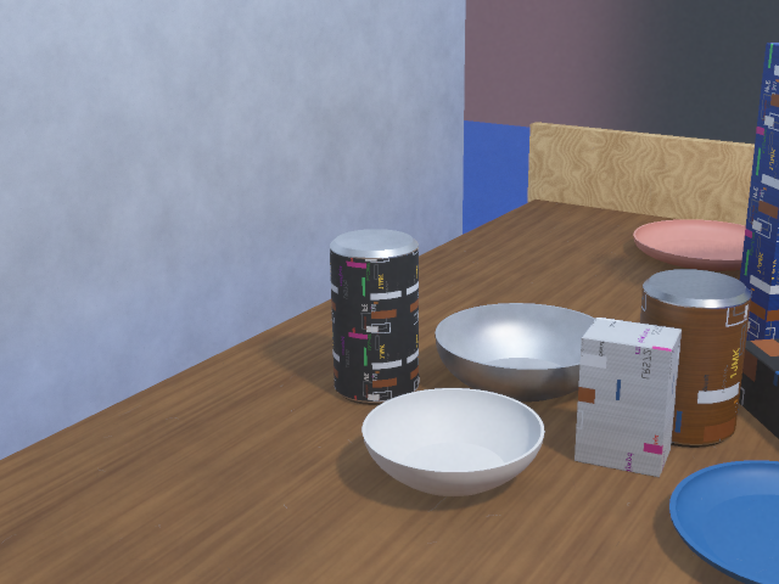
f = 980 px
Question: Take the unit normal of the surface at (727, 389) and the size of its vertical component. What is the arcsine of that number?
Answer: About 0 deg

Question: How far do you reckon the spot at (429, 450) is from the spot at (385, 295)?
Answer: About 4.7 inches

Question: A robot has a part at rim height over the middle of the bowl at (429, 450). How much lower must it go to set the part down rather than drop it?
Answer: About 1.2 inches

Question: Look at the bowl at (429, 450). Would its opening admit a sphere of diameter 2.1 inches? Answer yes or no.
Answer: Yes

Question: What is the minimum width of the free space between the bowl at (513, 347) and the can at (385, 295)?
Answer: About 0.5 inches

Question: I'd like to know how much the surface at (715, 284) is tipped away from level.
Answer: About 0 deg

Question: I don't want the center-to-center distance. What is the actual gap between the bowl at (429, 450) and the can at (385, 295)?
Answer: About 2.2 inches

